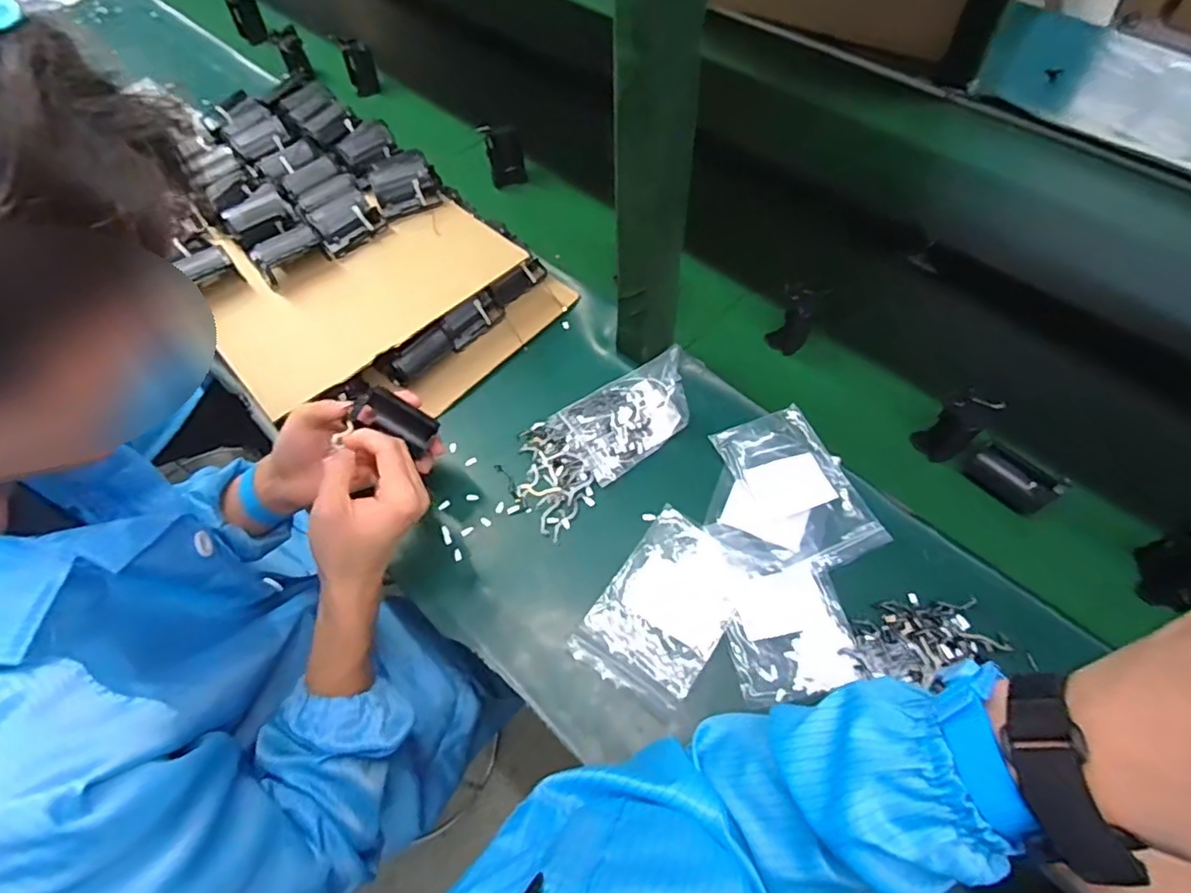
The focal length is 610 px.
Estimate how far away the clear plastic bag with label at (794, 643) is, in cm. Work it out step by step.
Endpoints: (767, 575), (809, 700)
True size ≈ 10.6 cm
Size in pixels = √((809 − 767)² + (700 − 575)²) = 132 px
Distance = focal length × true size / size in pixels = 610 × 10.6 / 132 = 49.0 cm
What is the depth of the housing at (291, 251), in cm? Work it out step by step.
Endpoints: (260, 271), (312, 227)
True size ≈ 7.4 cm
Size in pixels = √((312 − 260)² + (271 − 227)²) = 68 px
Distance = focal length × true size / size in pixels = 610 × 7.4 / 68 = 66.4 cm
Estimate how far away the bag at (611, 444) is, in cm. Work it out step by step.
Endpoints: (517, 501), (680, 355)
True size ≈ 21.0 cm
Size in pixels = √((680 − 517)² + (501 − 355)²) = 219 px
Distance = focal length × true size / size in pixels = 610 × 21.0 / 219 = 58.5 cm
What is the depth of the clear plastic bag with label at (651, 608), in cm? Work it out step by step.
Endpoints: (718, 543), (615, 686)
True size ≈ 14.6 cm
Size in pixels = √((718 − 615)² + (686 − 543)²) = 176 px
Distance = focal length × true size / size in pixels = 610 × 14.6 / 176 = 50.6 cm
